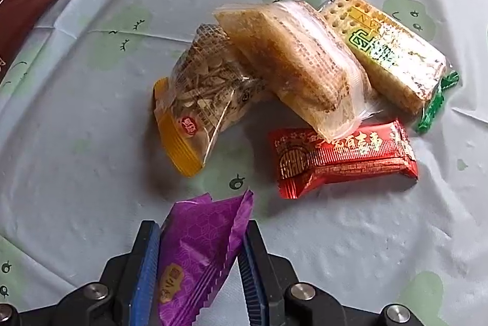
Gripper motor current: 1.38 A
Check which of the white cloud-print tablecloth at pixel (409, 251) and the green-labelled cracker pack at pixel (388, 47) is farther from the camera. the green-labelled cracker pack
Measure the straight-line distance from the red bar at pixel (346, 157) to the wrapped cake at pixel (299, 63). 49 mm
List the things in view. A purple packet, a red wrapped bar, a clear bag with a yellow end, a tan item in clear wrap, a clear packet with green ends, a patterned cloth and gripper fingers.
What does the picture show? A gripper holds a purple packet above a pale patterned cloth, with several other wrapped snacks lying nearby.
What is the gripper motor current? The gripper motor current is 1.38 A.
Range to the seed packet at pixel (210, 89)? 155 mm
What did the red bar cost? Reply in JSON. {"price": null, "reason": "can't tell from the photo"}
